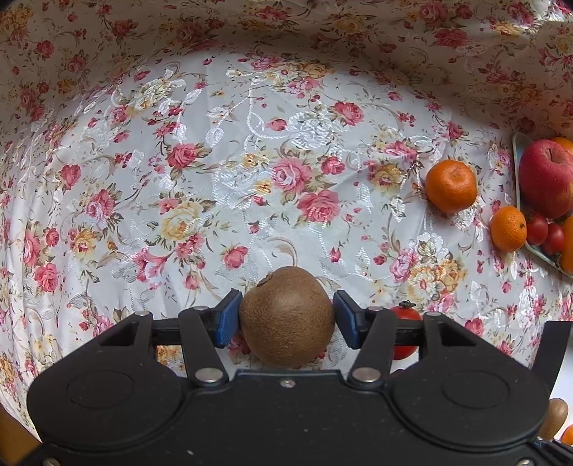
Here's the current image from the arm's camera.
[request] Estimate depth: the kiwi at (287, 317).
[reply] Roughly 0.122 m from the viewpoint.
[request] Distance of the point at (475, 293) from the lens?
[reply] The camera is 0.178 m from the point at (475, 293).
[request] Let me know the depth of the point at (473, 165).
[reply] Its depth is about 0.201 m.
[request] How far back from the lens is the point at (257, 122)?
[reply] It's roughly 0.193 m from the lens.
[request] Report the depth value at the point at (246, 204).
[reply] Estimated at 0.178 m.
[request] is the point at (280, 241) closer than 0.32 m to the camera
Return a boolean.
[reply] True
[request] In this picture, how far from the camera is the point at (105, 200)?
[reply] It's about 0.171 m away.
